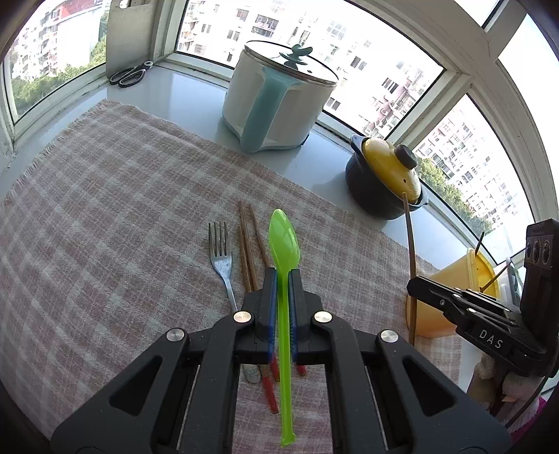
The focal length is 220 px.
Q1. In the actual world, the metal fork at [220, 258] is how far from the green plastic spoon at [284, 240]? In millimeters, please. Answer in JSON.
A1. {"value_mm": 125}

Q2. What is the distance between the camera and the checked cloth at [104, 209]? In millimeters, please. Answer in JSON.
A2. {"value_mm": 196}

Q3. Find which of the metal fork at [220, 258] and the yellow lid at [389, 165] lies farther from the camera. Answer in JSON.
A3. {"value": "yellow lid"}

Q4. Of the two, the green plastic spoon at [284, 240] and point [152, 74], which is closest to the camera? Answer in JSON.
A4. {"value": "green plastic spoon at [284, 240]"}

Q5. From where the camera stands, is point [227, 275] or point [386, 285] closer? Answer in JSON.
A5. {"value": "point [227, 275]"}

